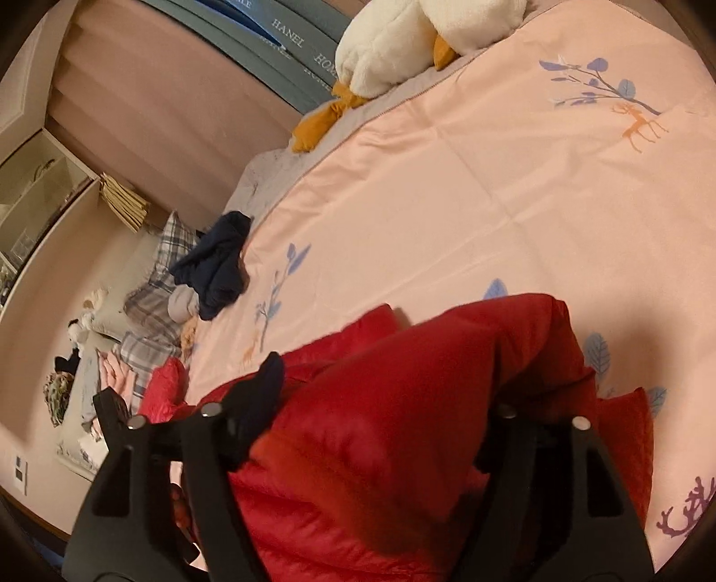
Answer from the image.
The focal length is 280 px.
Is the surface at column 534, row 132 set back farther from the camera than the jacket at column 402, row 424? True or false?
True.
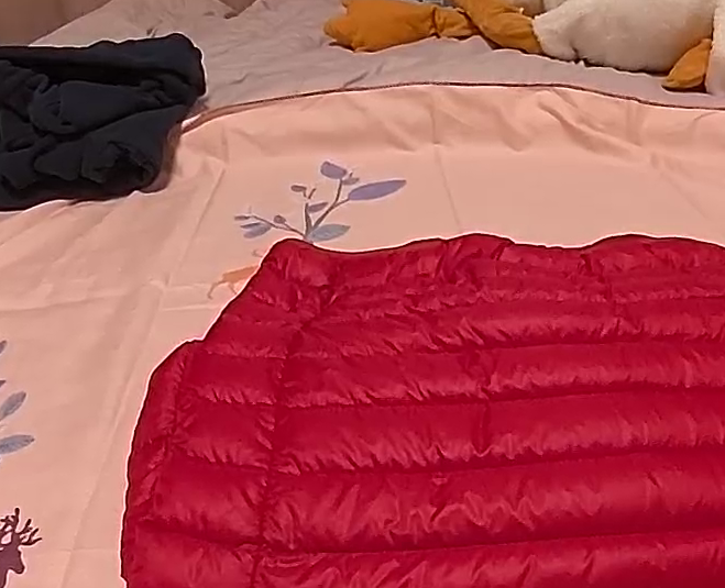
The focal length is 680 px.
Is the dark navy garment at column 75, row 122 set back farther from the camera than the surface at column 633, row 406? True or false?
True.
